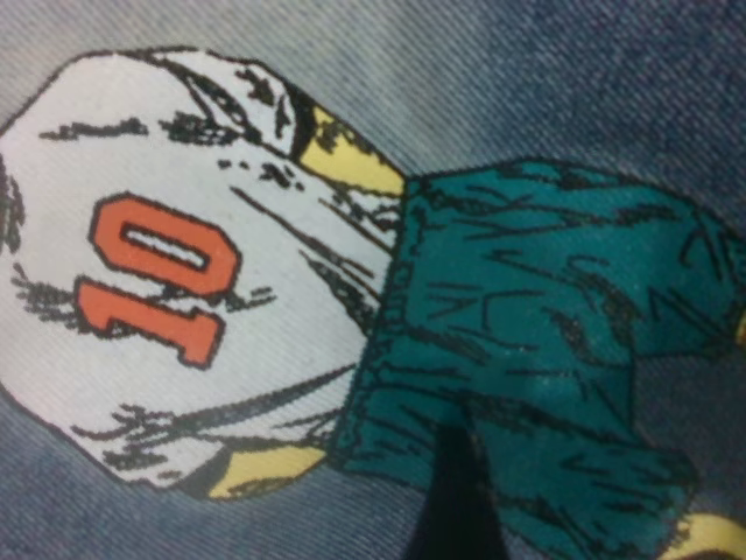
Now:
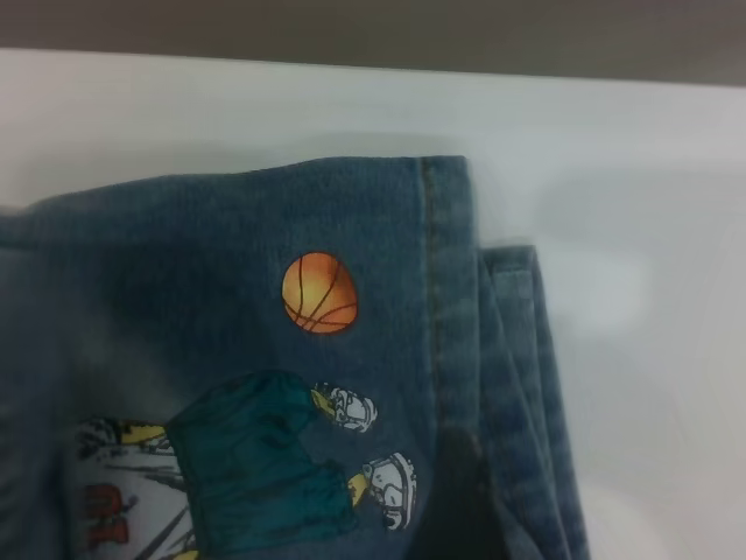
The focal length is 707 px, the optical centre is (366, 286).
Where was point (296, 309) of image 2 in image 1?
out of view
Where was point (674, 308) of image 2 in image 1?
out of view
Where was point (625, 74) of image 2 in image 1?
out of view
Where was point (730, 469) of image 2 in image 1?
out of view
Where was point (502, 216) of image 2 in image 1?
out of view
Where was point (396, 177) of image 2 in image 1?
out of view
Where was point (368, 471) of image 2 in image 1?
out of view
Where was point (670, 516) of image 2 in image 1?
out of view
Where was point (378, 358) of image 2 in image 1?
out of view
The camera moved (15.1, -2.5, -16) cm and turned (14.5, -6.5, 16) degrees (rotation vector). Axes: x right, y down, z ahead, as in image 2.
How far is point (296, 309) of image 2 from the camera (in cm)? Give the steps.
Match in image 1: out of view, so can't triangulate
Depth by eye ~ 27.9 cm
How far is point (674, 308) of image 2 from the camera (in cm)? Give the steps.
Match in image 1: out of view, so can't triangulate
Depth by eye ~ 28.2 cm
